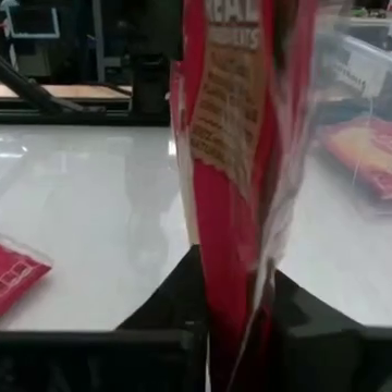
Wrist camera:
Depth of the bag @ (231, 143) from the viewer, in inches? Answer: 3 in
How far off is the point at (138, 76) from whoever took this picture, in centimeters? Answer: 47 cm
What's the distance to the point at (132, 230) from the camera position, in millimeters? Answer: 317 mm
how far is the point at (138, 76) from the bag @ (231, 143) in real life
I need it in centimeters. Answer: 44 cm
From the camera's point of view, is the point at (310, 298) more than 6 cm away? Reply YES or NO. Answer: YES
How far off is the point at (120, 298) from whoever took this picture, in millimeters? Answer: 254 mm
